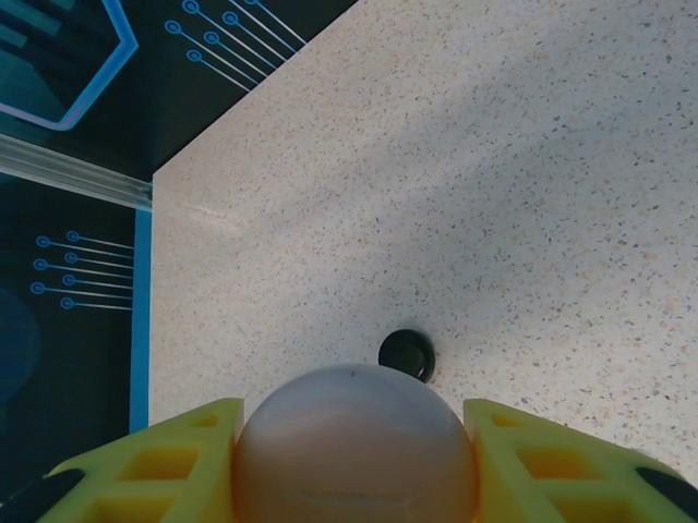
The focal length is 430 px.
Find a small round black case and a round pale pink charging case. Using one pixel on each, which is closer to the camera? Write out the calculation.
Small round black case: at (407, 353), depth ≈ 34.0 cm
Round pale pink charging case: at (356, 452), depth ≈ 7.3 cm
Depths: 7.3 < 34.0
Closer: round pale pink charging case
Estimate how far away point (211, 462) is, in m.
0.07
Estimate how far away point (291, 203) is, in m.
0.49
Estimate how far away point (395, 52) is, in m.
0.43
